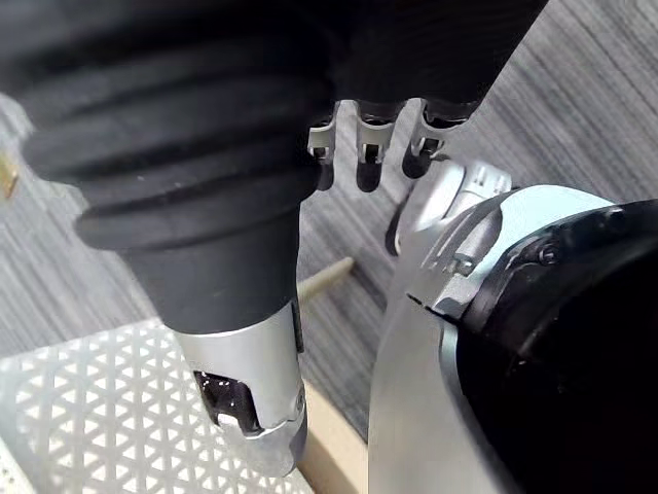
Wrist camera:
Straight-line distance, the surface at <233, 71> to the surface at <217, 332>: 0.049 m.
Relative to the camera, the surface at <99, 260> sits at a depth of 0.870 m.
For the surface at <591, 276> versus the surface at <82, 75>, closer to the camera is the surface at <82, 75>.
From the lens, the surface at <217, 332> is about 0.066 m away.
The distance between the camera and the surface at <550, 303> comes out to 0.097 m.
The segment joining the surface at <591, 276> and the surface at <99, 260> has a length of 1.046 m.
